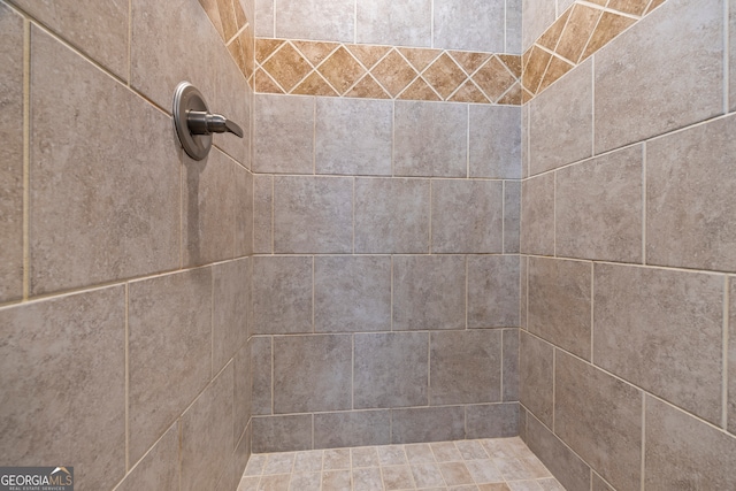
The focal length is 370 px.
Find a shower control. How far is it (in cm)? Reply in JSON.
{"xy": [198, 122], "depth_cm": 70.3}
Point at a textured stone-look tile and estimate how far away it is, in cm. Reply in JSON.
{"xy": [94, 175], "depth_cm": 49.4}
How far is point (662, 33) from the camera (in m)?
0.745
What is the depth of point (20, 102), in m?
0.399
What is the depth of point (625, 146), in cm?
83.5
